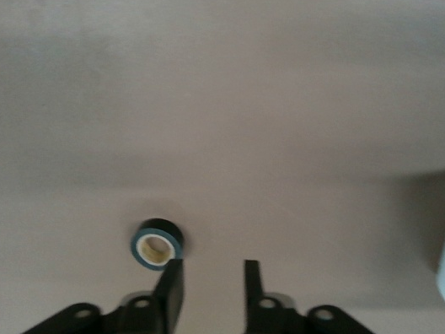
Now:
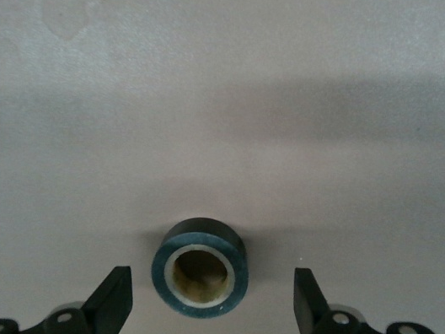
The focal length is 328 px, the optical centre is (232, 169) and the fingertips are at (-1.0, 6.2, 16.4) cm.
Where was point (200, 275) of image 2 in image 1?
[157, 247]
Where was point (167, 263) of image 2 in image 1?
[138, 243]
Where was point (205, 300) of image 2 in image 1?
[159, 261]
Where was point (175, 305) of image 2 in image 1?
[144, 264]
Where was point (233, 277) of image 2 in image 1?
[173, 250]
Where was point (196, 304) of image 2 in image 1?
[155, 263]
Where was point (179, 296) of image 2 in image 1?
[145, 259]
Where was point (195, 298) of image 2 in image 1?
[154, 260]
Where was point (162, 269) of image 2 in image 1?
[135, 246]
